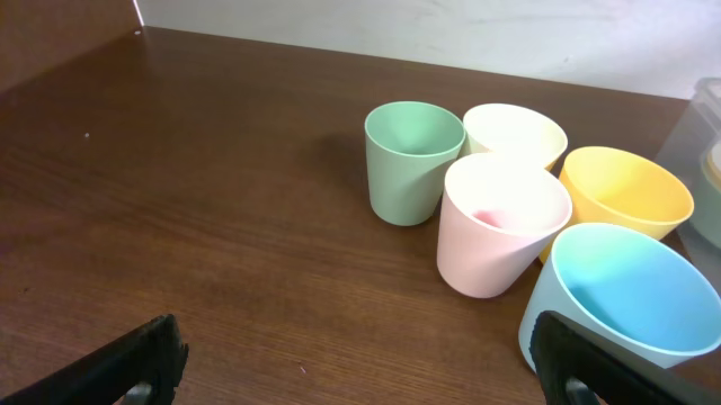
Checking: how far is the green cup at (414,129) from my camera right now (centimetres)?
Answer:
roughly 31.1 centimetres
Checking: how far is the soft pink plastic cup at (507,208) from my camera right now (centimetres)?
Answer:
roughly 27.0 centimetres
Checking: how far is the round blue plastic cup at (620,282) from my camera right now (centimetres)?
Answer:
roughly 22.0 centimetres
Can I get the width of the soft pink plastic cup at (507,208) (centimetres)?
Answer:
roughly 9.8 centimetres
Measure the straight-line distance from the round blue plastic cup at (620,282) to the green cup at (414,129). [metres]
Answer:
roughly 0.182 metres
